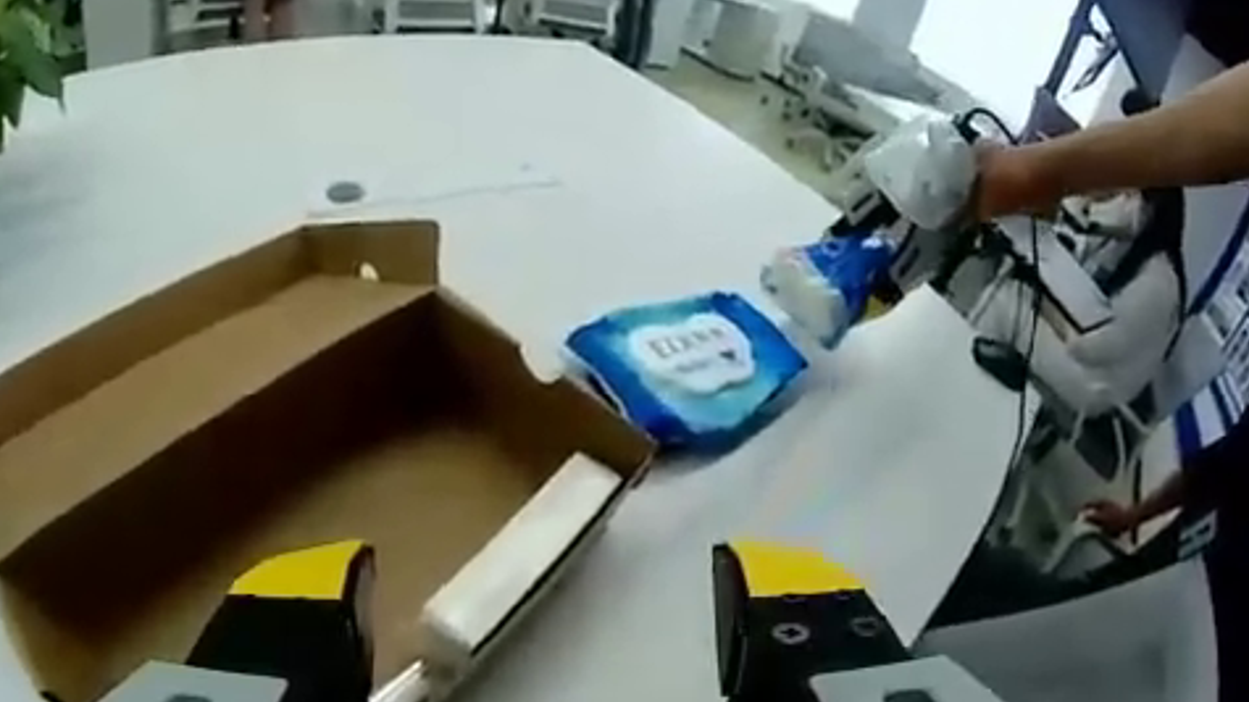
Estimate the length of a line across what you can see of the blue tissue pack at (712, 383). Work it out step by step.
True span ≈ 12.6 cm
Opposite edges: (636, 307), (755, 426)
Apparent span = √((755 - 636)² + (426 - 307)²) = 168 px
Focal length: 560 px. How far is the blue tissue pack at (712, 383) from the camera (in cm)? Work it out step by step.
Distance = focal length × true span / apparent span = 560 × 12.6 / 168 = 42.0 cm
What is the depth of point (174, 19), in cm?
232.9
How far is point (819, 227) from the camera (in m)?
0.711
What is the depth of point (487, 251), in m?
0.498
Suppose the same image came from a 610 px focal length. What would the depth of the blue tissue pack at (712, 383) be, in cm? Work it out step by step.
Distance = focal length × true span / apparent span = 610 × 12.6 / 168 = 45.8 cm
